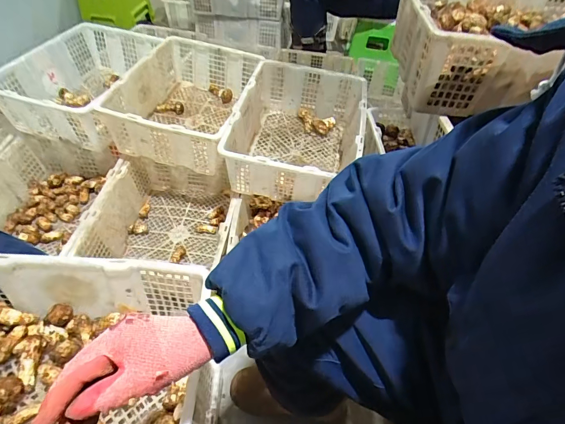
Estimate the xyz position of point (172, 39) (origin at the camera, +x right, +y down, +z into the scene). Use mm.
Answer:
(-376, -588, 1203)

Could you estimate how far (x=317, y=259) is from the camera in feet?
1.118

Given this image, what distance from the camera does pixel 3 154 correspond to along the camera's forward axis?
1.006m

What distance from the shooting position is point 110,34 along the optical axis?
49.33 inches

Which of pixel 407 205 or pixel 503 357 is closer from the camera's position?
pixel 503 357

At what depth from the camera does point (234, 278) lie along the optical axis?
1.077 ft

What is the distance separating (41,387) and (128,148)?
669mm

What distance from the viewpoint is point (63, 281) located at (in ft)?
1.871

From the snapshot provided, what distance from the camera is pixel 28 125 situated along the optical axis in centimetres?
105.2

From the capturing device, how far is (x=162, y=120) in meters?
1.165

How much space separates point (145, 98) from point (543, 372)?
118.3 cm

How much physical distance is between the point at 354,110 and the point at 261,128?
31.9 cm

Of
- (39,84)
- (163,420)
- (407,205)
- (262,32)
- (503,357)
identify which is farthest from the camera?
(262,32)

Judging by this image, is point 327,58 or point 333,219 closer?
point 333,219

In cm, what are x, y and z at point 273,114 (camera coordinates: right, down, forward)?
(-3.0, -32.8, 118.0)

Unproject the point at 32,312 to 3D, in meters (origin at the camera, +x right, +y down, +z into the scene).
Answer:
(-0.425, 0.171, 0.599)

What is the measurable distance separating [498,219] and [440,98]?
0.506 metres

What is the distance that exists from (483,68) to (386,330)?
50.6cm

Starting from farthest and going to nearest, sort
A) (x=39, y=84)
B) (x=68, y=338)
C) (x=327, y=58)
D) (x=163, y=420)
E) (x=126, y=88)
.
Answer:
(x=327, y=58)
(x=39, y=84)
(x=126, y=88)
(x=68, y=338)
(x=163, y=420)

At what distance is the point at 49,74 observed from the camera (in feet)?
3.849

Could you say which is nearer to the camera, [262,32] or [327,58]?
[327,58]

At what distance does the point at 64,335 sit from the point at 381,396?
505 mm

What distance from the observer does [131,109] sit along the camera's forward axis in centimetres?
104.0
